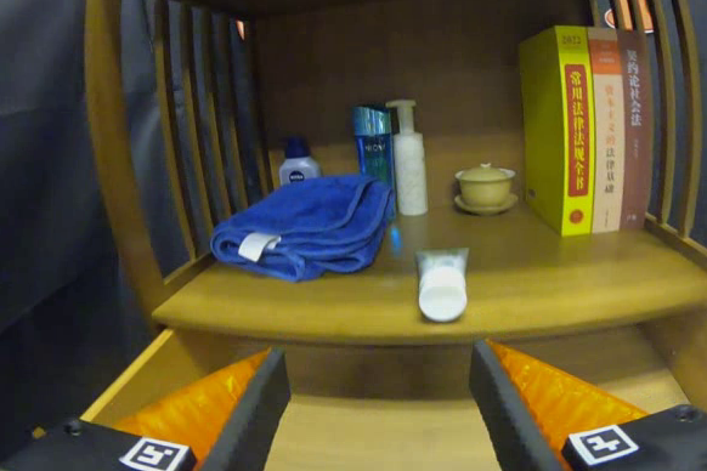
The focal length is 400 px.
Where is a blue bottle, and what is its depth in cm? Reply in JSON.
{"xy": [372, 117], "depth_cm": 51.1}
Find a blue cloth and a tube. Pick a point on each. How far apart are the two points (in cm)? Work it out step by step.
Blue cloth: at (323, 214), depth ≈ 40.2 cm
Tube: at (442, 262), depth ≈ 32.7 cm
Gap in the image plane ≈ 11.7 cm
Depth gap = 40.2 − 32.7 = 7.5 cm
Total distance = √(gap in the image plane² + depth gap²) = √(11.7² + 7.5²) = 13.9 cm
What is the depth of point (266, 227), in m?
0.399
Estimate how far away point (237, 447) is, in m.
0.077
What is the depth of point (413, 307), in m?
0.310
